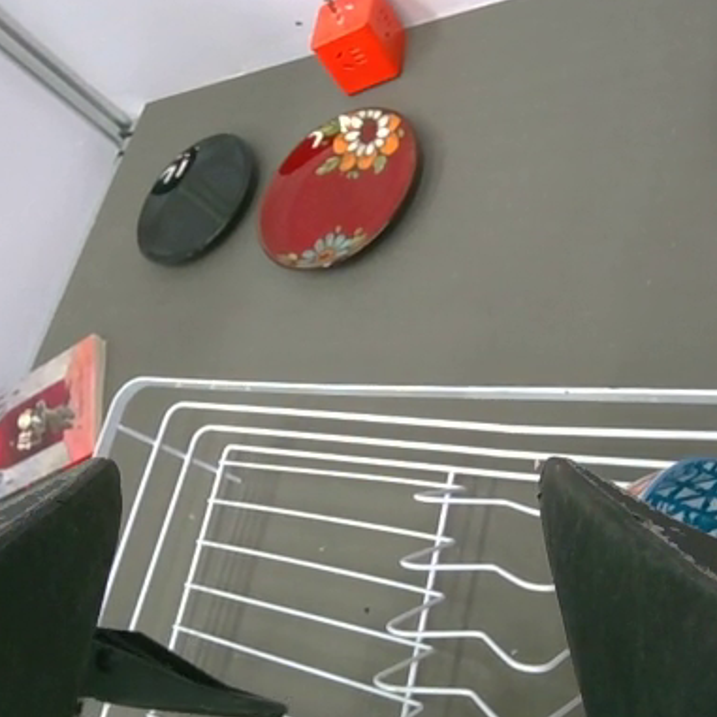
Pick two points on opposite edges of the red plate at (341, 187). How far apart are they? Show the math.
Physical span ~ 15.7 cm
Opposite edges: (270, 257), (405, 123)
Span in the image = sqrt((405 - 270)**2 + (257 - 123)**2) = 190 px
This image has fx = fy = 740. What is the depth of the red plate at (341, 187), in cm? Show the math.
Distance = focal length * physical span / span in the image = 740 * 15.7 / 190 = 61.1 cm
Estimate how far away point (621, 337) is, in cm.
43.9
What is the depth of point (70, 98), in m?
0.896
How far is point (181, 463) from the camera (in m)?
0.602
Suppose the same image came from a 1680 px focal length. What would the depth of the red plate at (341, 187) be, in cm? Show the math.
Distance = focal length * physical span / span in the image = 1680 * 15.7 / 190 = 138.8 cm
